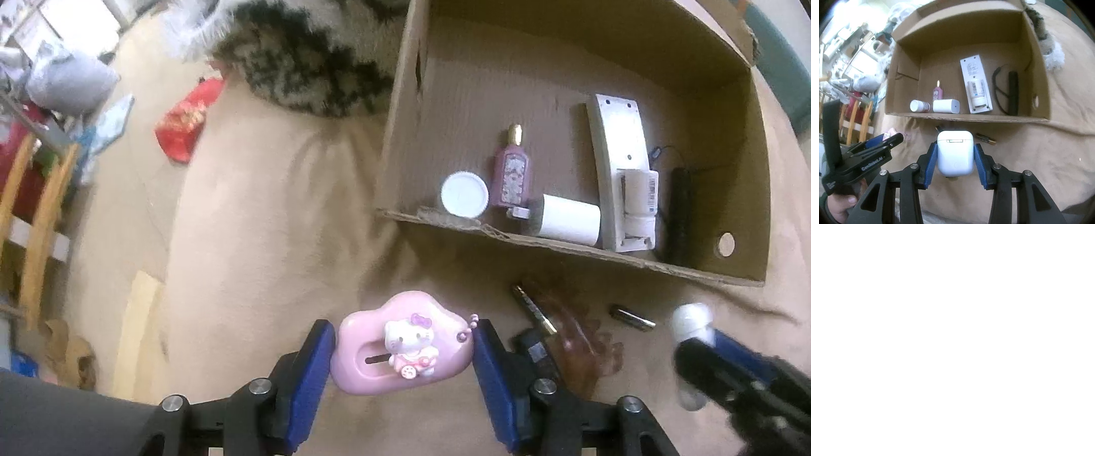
<question>farther from camera: the pink perfume bottle at (937, 92) than the box at (974, 119)?
1) No 2) Yes</question>
<answer>2</answer>
<question>Under 10 inches from the camera, the white remote at (970, 67)?
1) Yes 2) No</question>
<answer>1</answer>
<question>What's the distance to the small bottle at (976, 93) from the camera position?
1) 22.4 inches 2) 12.4 inches 3) 6.9 inches</question>
<answer>3</answer>
<question>Can you measure pixel (907, 59) to the white-capped jar at (919, 106)?
1) 3.6 inches 2) 5.4 inches</question>
<answer>2</answer>
<question>Looking at this photo, what's the depth of the white-capped jar at (919, 106)?
1) 4.1 inches 2) 8.7 inches</question>
<answer>2</answer>
<question>In this picture, how far from the camera is the battery at (985, 138)?
1) 4.9 inches 2) 7.4 inches</question>
<answer>2</answer>
<question>Is pixel (984, 197) set back farther from the camera than the white earbud case at (955, 153)?
1) Yes 2) No</question>
<answer>1</answer>
<question>From where the camera is, is pixel (997, 141) the more distant one compared to pixel (995, 196)?
1) Yes 2) No</question>
<answer>1</answer>
